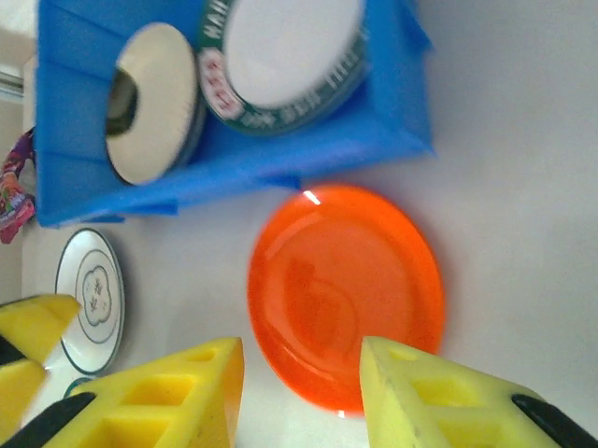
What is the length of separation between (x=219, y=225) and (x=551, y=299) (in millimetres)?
255

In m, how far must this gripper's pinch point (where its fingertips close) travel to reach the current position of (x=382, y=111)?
0.096

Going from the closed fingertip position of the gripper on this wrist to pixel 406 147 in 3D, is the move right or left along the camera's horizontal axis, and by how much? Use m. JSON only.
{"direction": "right", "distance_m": 0.057}

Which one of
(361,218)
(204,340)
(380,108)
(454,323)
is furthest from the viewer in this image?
(204,340)

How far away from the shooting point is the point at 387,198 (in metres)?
0.241

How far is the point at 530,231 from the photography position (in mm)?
193

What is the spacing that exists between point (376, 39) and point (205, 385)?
13.8 cm

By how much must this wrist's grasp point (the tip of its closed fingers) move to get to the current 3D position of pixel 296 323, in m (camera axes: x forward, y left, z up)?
(0.181, 0.002, -0.041)

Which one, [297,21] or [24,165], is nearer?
[297,21]

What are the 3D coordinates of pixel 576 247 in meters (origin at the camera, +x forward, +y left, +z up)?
(0.181, -0.139, -0.012)

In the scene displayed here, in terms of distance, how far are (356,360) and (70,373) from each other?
1.490 ft

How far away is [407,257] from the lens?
22.0 cm

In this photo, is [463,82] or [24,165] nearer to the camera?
[463,82]

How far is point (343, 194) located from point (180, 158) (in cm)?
16.9

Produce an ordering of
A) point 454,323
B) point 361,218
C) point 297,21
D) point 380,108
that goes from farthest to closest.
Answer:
1. point 297,21
2. point 361,218
3. point 454,323
4. point 380,108

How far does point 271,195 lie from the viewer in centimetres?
30.0

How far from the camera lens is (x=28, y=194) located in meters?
0.563

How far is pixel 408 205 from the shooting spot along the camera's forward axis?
232 millimetres

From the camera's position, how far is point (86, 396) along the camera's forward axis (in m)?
0.063

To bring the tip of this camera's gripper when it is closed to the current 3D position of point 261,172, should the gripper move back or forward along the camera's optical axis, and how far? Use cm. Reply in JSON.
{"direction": "forward", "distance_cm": 9.1}

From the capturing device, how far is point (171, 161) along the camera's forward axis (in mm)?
334

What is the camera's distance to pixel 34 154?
1.980 feet

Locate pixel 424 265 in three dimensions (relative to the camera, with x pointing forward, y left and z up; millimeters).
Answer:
(210, -73, -24)

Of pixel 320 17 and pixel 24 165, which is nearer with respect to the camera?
pixel 320 17

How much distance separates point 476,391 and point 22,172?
2.309 ft

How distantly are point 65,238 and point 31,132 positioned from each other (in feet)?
0.723

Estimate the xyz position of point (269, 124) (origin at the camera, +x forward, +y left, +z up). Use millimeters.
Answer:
(265, 20, 72)
